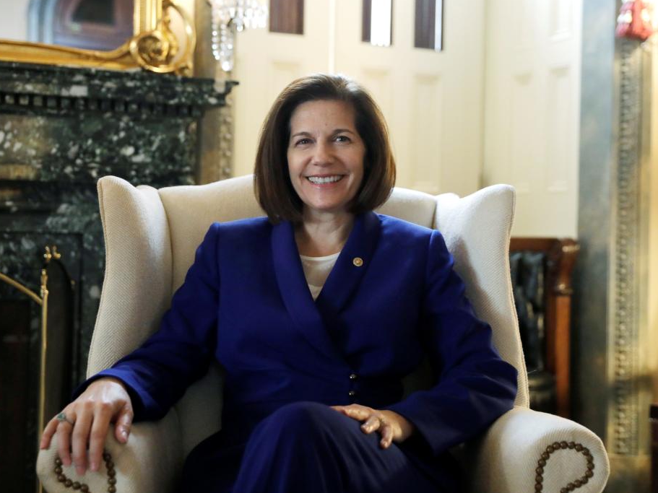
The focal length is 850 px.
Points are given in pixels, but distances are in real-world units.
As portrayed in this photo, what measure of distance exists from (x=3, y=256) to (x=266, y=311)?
1.28m

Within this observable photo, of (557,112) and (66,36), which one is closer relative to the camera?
(66,36)

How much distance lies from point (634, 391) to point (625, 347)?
0.16 m

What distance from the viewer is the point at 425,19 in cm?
364

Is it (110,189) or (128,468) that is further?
(110,189)

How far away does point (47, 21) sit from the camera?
264cm

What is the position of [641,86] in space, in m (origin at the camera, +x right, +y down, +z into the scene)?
(1.08, -0.56, 2.96)

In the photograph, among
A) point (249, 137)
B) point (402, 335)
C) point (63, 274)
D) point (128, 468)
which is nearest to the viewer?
point (128, 468)

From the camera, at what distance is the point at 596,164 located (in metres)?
3.07

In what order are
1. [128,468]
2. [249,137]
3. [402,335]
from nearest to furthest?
[128,468] → [402,335] → [249,137]

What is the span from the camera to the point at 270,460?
1.23 m

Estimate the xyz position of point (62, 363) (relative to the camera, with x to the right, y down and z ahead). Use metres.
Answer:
(-0.81, 0.36, 2.59)

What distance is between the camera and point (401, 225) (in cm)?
178

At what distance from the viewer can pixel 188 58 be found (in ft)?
9.18

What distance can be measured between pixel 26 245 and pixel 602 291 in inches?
76.8

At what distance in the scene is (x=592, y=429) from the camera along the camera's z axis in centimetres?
311

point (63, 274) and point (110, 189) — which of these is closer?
point (110, 189)

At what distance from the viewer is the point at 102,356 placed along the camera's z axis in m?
1.64

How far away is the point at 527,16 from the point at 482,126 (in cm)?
50

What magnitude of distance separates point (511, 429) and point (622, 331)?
172 centimetres

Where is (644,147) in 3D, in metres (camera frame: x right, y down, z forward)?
(1.10, -0.35, 2.98)

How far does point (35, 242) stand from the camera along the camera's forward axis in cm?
260

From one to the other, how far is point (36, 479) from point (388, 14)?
7.42 ft
